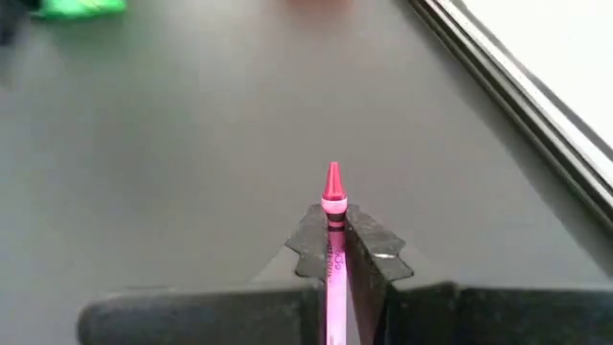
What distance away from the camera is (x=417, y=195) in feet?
0.81

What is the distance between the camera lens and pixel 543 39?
36.3 centimetres

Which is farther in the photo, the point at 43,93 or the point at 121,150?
the point at 43,93

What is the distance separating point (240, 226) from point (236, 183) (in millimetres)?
36

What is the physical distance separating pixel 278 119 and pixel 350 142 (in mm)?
68

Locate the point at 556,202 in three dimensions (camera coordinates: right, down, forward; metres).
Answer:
(0.200, 0.025, 0.246)

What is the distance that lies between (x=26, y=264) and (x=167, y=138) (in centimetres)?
12.9

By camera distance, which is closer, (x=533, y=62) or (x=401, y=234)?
(x=401, y=234)

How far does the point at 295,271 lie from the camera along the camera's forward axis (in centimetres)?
6.7

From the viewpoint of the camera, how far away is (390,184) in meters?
0.25

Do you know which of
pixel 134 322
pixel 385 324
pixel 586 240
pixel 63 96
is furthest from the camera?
pixel 63 96

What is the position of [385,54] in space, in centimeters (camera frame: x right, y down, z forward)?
(8.5, -12.5, 33.1)

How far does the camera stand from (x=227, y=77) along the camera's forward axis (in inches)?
12.05

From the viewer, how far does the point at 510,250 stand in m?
0.23

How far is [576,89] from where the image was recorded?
32.0 cm

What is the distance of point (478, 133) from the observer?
0.917 ft

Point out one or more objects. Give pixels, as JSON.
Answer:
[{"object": "pink crayon", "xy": [331, 239]}]

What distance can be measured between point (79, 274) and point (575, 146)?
15.35 inches
